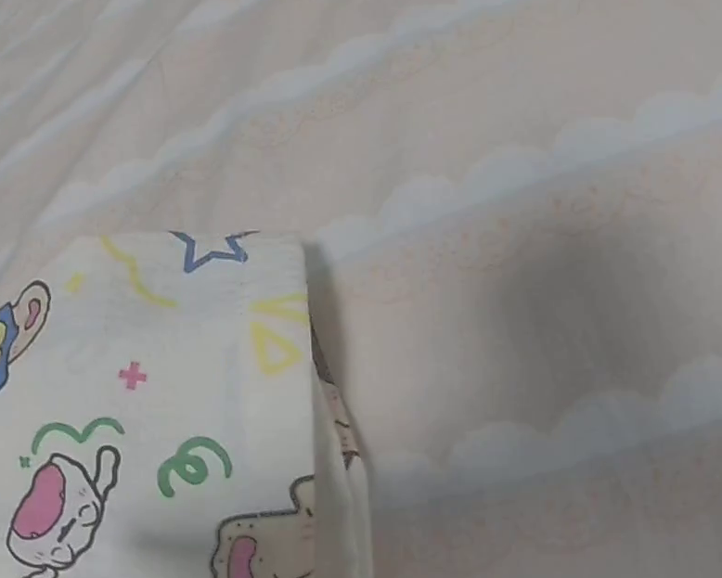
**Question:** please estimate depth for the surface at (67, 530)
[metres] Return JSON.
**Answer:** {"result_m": 0.112}

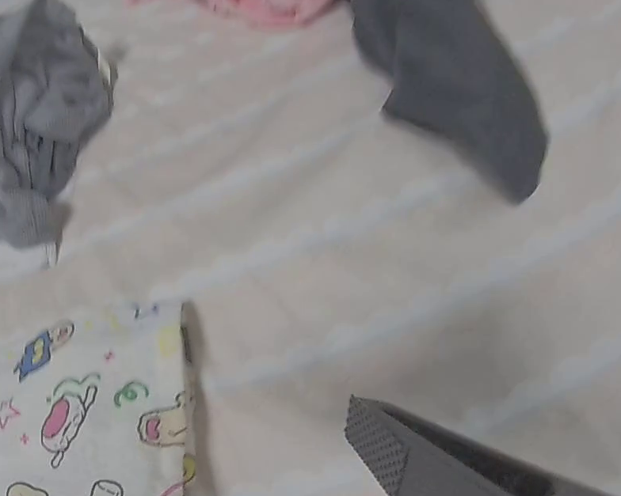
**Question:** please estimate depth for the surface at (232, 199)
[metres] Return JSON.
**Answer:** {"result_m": 0.333}

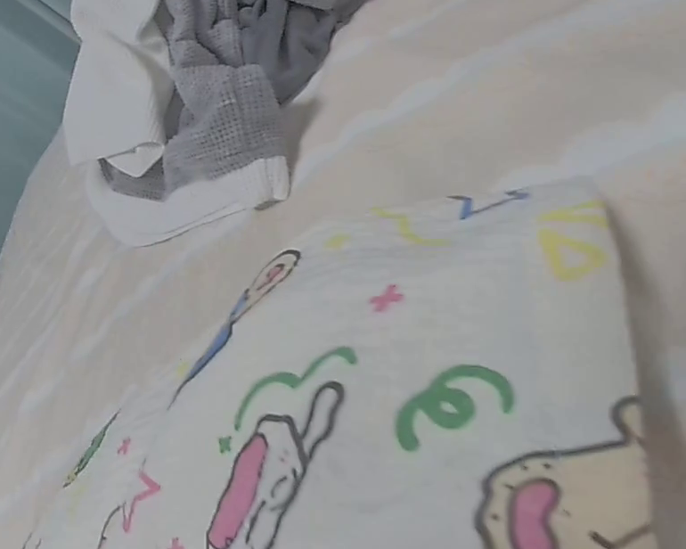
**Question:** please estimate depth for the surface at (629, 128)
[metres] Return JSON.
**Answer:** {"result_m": 0.131}

